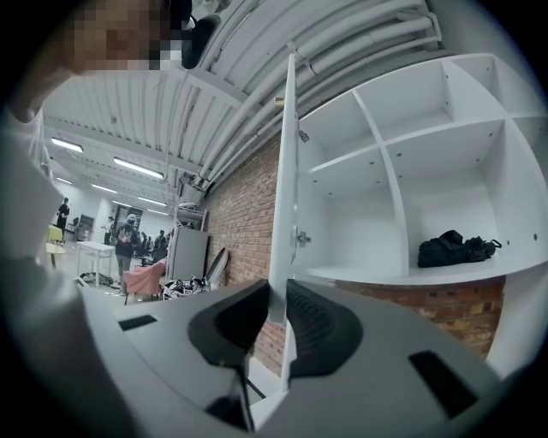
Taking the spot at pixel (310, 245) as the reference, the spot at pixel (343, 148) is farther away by 0.148 m.
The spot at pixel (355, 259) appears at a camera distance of 0.436 m.
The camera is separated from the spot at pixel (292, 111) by 0.132 m.
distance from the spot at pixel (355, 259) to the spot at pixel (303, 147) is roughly 0.498 m
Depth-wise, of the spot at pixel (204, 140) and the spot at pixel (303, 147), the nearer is the spot at pixel (303, 147).
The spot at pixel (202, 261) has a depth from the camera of 1.969 m.
